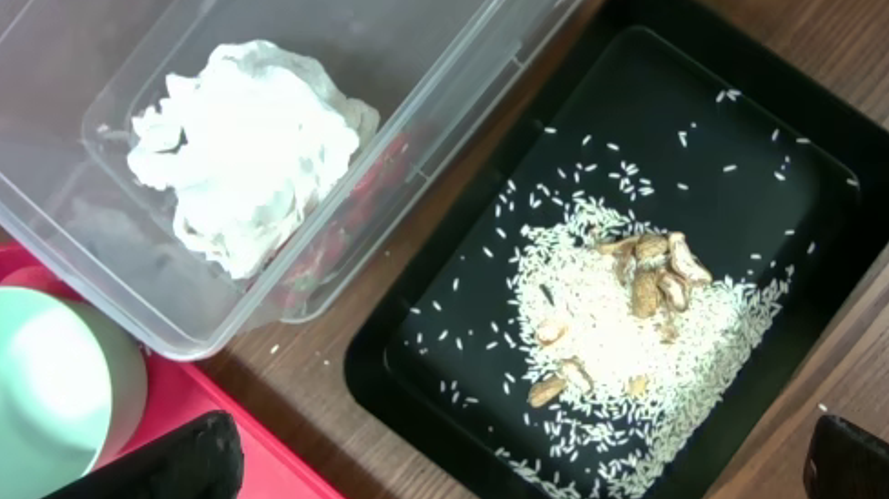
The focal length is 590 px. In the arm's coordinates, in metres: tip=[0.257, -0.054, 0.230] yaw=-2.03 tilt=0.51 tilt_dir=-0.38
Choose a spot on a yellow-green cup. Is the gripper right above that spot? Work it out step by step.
Yellow-green cup: at (44, 363)
Going straight down, the gripper lands at: (543, 323)
Gap right in the picture ≈ -0.294 m
Gap up in the picture ≈ -0.026 m
Picture right, in the arm's axes = (cos(yaw), sin(yaw)) = (cos(-2.03), sin(-2.03)) = (-0.443, -0.896)
Picture up, in the arm's axes = (-sin(yaw), cos(yaw)) = (0.896, -0.443)
Move = gap right · picture right + gap up · picture up = -0.294 · (-0.443, -0.896) + (-0.026) · (0.896, -0.443) = (0.107, 0.275) m
New position = tip + move = (0.257, -0.054) + (0.107, 0.275) = (0.364, 0.221) m
Distance to move = √(0.107² + 0.275²) = 0.295 m
Lined up (within 0.02 m)? 0.295 ≥ 0.02, so no
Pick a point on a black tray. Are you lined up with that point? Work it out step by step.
Black tray: at (660, 55)
Going straight down, the gripper lands at: (543, 323)
Gap right in the picture ≈ 0.067 m
Gap up in the picture ≈ 0.151 m
Picture right, in the arm's axes = (cos(yaw), sin(yaw)) = (cos(-2.03), sin(-2.03)) = (-0.443, -0.896)
Picture up, in the arm's axes = (-sin(yaw), cos(yaw)) = (0.896, -0.443)
Move = gap right · picture right + gap up · picture up = 0.067 · (-0.443, -0.896) + 0.151 · (0.896, -0.443) = (0.106, -0.127) m
New position = tip + move = (0.257, -0.054) + (0.106, -0.127) = (0.363, -0.181) m
Distance to move = √(0.106² + (-0.127)²) = 0.165 m
Lined up (within 0.02 m)? 0.165 ≥ 0.02, so no
